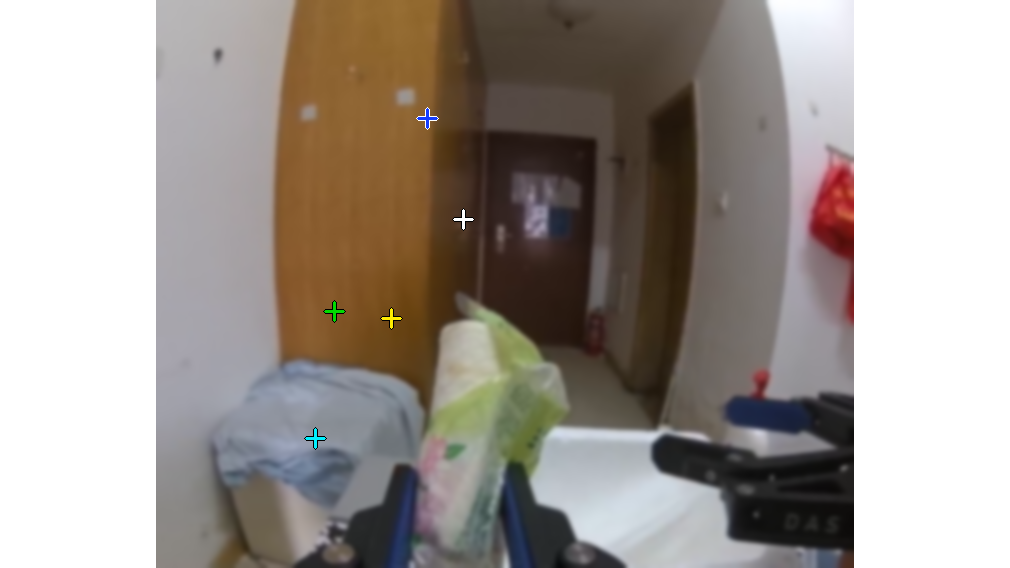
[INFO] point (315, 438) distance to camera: 96cm
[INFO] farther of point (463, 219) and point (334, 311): point (463, 219)
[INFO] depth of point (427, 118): 130cm
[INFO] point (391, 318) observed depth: 139cm
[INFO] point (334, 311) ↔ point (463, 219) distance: 114cm
